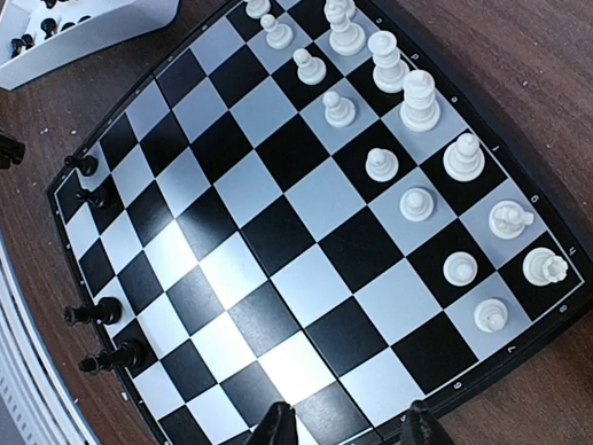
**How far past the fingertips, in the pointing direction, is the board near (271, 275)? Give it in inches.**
That'd be 4.2 inches.

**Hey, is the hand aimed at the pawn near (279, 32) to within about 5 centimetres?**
nope

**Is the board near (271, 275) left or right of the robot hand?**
Should be left.

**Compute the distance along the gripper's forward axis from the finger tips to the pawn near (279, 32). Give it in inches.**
Roughly 6.5 inches ahead of the tips.

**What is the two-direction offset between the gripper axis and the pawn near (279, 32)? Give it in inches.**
In gripper coordinates, pointing the fingers straight at the pawn near (279, 32) calls for a shift of 1.5 inches to the left and 3.8 inches up.

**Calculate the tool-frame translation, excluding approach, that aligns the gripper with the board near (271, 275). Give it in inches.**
The gripper should go 1.5 inches to the left and 0.9 inches down.

